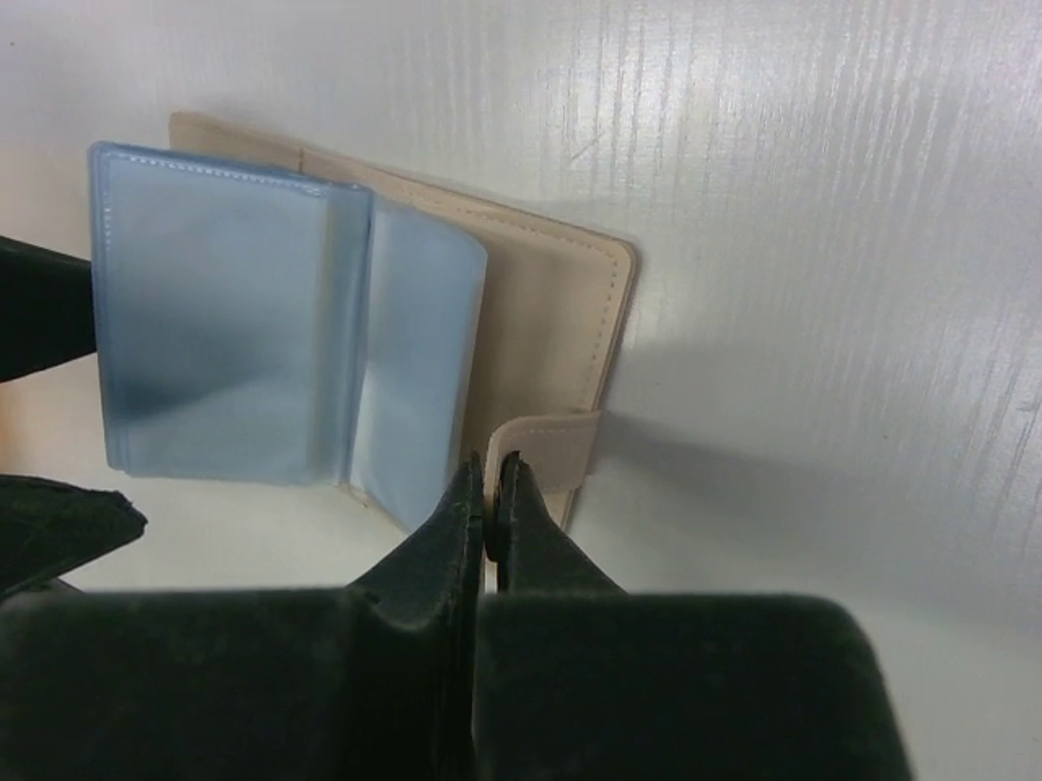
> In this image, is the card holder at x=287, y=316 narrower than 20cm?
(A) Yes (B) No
(A)
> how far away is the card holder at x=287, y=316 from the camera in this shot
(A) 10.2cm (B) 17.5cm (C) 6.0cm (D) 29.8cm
(B)
